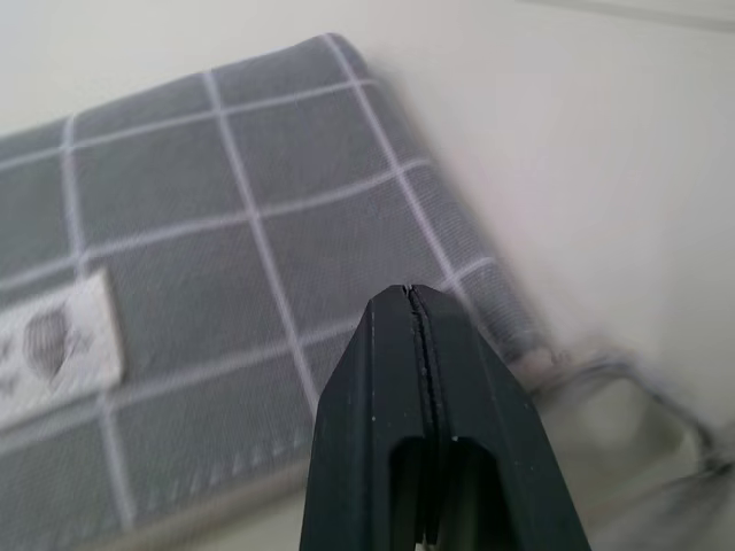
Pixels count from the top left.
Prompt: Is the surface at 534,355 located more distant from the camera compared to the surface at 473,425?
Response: yes

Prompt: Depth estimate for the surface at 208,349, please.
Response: 10.0 cm

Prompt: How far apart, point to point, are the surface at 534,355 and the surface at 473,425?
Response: 4.3 cm

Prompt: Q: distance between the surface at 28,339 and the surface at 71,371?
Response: 1.4 cm

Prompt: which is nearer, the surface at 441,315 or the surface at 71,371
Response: the surface at 441,315

